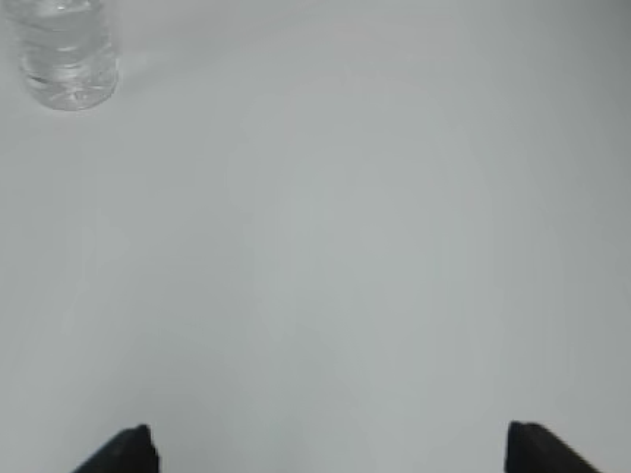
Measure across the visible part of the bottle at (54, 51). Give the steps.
Actual size ~ 5.9 cm
Endpoints: (20, 59), (112, 40)
Size in the image = sqrt((112 - 20)**2 + (59 - 40)**2) = 94 px
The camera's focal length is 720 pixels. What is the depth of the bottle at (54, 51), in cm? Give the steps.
Depth = focal length * actual size / size in the image = 720 * 5.9 / 94 = 45.2 cm
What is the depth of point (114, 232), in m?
0.436
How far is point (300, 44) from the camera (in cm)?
55.9
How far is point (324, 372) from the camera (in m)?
0.393
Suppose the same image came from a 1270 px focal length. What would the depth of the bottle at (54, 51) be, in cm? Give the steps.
Depth = focal length * actual size / size in the image = 1270 * 5.9 / 94 = 79.7 cm
